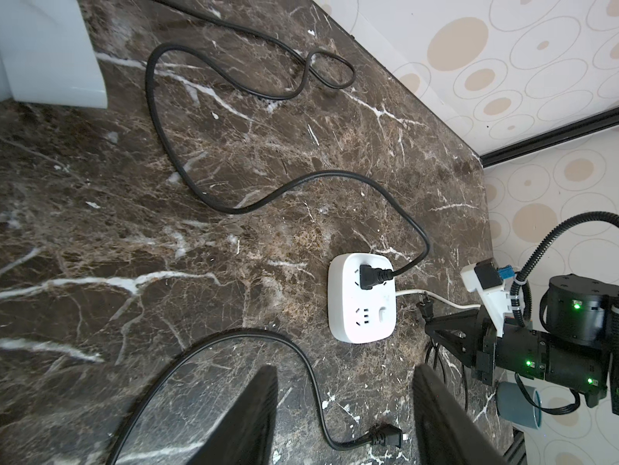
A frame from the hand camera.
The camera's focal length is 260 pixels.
Q: Moving forward 9.9 inches along where it's aimed, does the hand stay short of the white socket block @ x=360, y=310? (Y/N)
A: N.
Q: how far ahead of the gripper tips is the black plug @ x=373, y=276 along its axis
Tell me briefly.
A: Looks like 7.6 inches.
Q: Sideways, where's the white socket block @ x=360, y=310 compared to the fingertips? Tell me briefly.
A: For the white socket block @ x=360, y=310: 0.8 inches to the right.
Q: to reach the black plug @ x=373, y=276 do the jaws go right? (Y/N)
A: Y.
